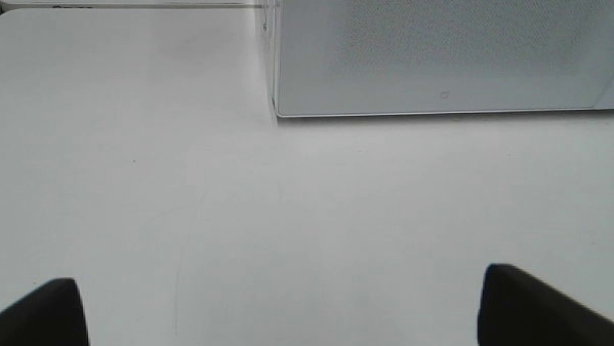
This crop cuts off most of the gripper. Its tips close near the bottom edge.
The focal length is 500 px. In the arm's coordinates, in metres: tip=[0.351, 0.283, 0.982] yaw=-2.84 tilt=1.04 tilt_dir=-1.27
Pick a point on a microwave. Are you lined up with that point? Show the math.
Microwave: pixel (440, 46)
Where the gripper would land if it went straight down: below the picture
Offset right in the picture: about 0.155 m
Offset up in the picture: about 0.370 m
Picture right, in the arm's axes = (cos(yaw), sin(yaw)) = (cos(-2.84), sin(-2.84)) = (-0.955, -0.297)
Picture up, in the arm's axes = (-sin(yaw), cos(yaw)) = (0.297, -0.955)
Move = offset right * picture right + offset up * picture up = 0.155 * (-0.955, -0.297) + 0.370 * (0.297, -0.955) = (-0.038, -0.399) m
Target = tip + move = (0.351, 0.283) + (-0.038, -0.399) = (0.313, -0.116) m
Length of the move = sqrt((-0.038)^2 + (-0.399)^2) = 0.401 m
Lined up (within 0.02 m)? 0.401 >= 0.02, so no
